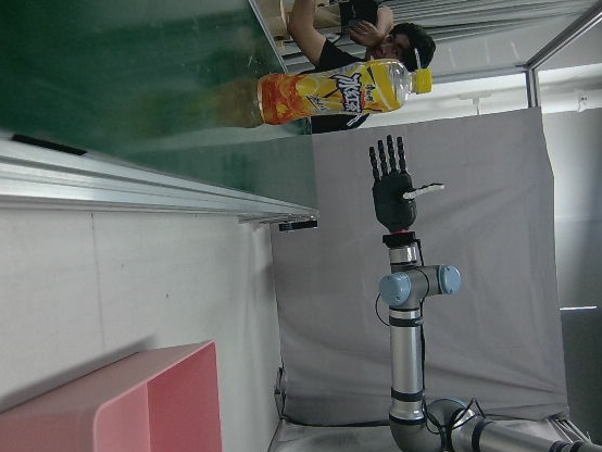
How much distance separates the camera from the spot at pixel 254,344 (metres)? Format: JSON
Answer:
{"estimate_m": 1.38}
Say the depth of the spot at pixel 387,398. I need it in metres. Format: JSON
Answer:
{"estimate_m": 1.70}
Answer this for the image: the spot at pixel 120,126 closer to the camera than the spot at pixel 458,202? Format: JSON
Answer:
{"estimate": true}
